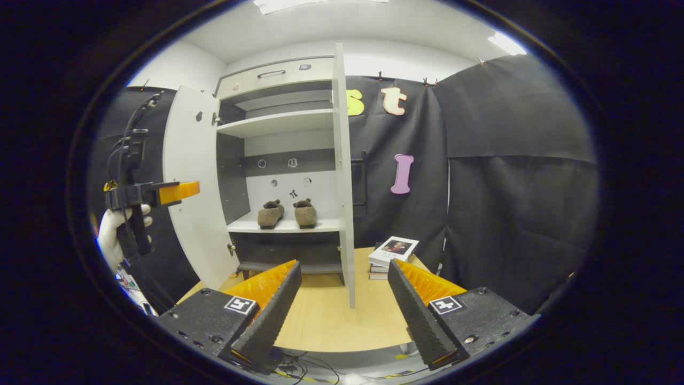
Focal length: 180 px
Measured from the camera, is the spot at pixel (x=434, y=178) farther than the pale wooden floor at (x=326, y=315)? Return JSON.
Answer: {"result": true}
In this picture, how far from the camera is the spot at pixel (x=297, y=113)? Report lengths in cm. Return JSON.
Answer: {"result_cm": 49.8}
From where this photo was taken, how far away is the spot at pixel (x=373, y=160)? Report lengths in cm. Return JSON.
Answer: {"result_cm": 105.8}
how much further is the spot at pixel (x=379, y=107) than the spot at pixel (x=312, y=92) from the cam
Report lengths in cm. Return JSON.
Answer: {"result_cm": 40.2}
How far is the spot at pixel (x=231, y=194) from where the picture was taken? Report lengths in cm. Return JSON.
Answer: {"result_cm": 62.8}
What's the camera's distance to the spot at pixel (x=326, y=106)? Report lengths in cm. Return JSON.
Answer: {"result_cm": 70.7}
